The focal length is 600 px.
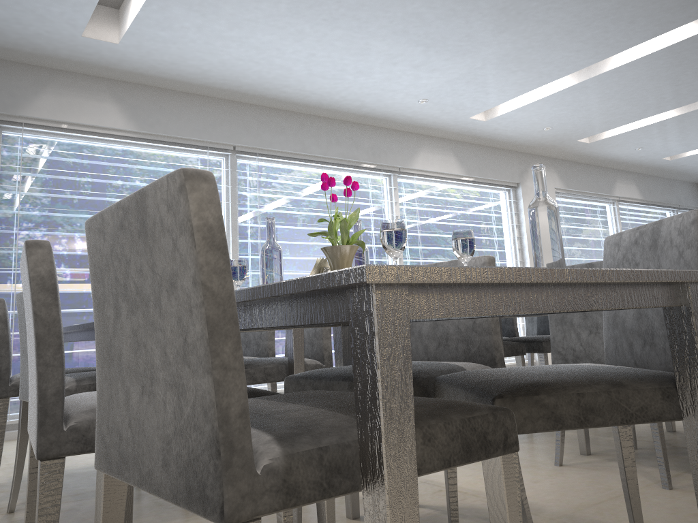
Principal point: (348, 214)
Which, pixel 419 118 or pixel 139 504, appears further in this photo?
pixel 419 118

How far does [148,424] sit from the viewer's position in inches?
29.9

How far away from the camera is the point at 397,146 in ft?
19.8

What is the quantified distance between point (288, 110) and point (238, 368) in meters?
4.85

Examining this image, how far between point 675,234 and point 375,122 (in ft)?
15.5

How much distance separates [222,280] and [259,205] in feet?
15.1

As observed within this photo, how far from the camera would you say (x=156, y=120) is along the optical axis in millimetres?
4655

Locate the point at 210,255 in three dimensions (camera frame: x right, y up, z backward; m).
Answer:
(-0.15, -0.05, -0.67)

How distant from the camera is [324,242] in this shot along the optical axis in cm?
552

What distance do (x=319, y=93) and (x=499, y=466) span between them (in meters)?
4.41

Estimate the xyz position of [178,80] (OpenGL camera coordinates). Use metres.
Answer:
(-1.31, 1.02, -4.61)

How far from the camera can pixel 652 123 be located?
631cm

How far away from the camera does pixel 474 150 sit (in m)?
6.66

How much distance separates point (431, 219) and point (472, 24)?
106 inches

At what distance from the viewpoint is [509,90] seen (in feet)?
17.0

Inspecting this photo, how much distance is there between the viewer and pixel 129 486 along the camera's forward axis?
4.88ft

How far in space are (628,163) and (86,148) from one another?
6640 millimetres

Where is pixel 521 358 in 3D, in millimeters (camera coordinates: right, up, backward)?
(891, -748, -3118)

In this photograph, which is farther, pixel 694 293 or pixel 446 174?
pixel 446 174

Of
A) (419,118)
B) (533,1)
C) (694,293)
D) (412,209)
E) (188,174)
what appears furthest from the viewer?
(412,209)

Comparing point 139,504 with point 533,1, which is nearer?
point 139,504

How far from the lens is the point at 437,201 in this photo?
6429mm

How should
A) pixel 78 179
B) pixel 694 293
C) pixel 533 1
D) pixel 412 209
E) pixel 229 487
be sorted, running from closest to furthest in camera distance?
pixel 229 487 < pixel 694 293 < pixel 533 1 < pixel 78 179 < pixel 412 209
